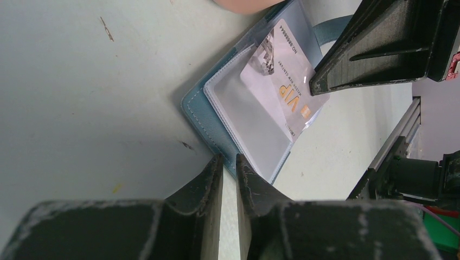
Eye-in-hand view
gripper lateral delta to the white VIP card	right: 3.6 centimeters
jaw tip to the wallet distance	1.0 centimeters
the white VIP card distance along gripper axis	6.0 centimeters
